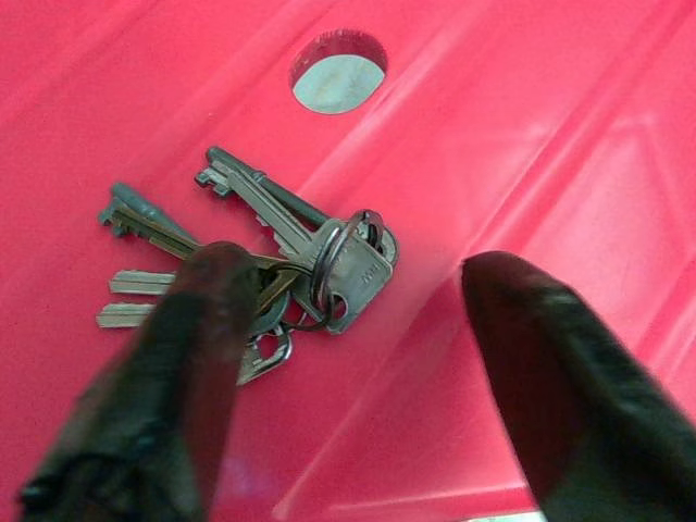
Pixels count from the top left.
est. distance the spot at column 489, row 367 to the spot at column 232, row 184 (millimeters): 79
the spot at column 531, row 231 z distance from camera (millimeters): 114
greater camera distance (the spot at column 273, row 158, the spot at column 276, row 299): spot at column 273, row 158
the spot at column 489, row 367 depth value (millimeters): 86
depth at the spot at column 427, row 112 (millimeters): 127
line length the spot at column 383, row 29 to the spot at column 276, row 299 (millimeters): 93
